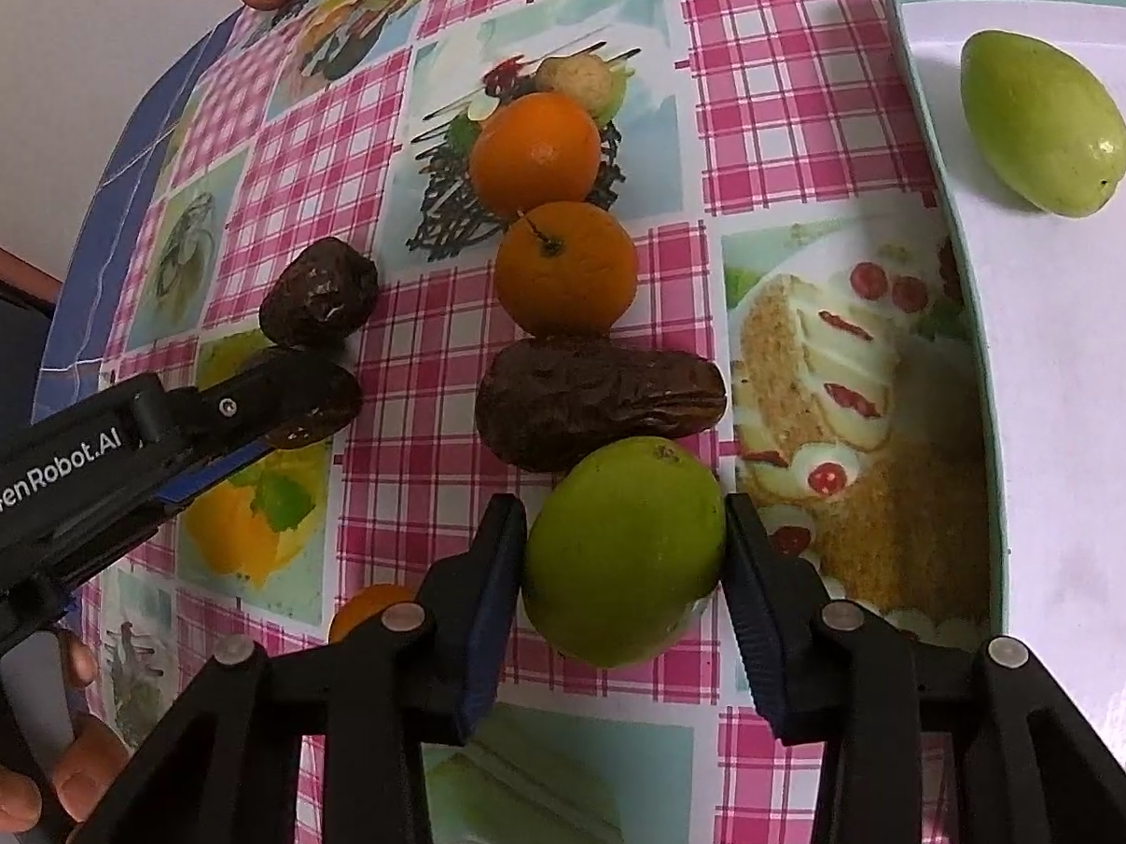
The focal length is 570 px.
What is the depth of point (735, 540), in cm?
10.2
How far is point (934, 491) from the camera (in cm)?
11.3
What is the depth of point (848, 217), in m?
0.14
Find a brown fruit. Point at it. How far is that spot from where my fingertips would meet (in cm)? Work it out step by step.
Where the fingertips would meet: pixel (619, 520), depth ≈ 12.9 cm
Brown fruit: pixel (552, 397), depth ≈ 12.2 cm
Ahead = object depth − fingertip depth = 12.2 − 12.9 = -0.7 cm
Right of the fingertips ≈ -1.5 cm
Down from the fingertips ≈ -2.9 cm
Total distance = √(ahead² + right² + down²) = √((-0.7)² + (-1.5)² + (-2.9)²) = 3.3 cm
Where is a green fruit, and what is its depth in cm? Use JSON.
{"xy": [625, 540], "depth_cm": 9.8}
